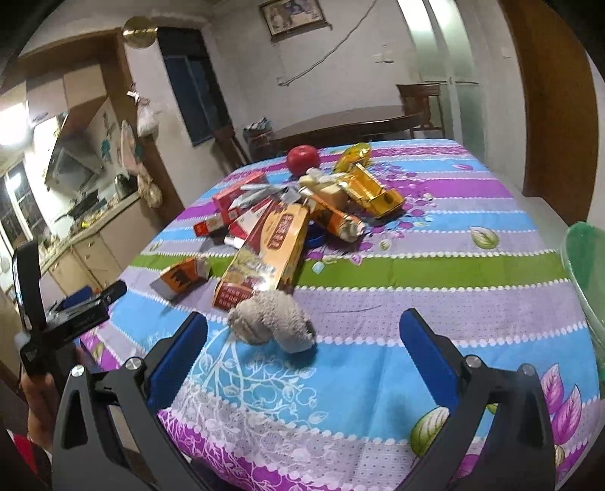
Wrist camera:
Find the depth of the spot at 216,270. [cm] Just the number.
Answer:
30.7
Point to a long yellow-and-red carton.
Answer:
269,249
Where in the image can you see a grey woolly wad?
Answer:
272,321
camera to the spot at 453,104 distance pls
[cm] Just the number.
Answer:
153.5
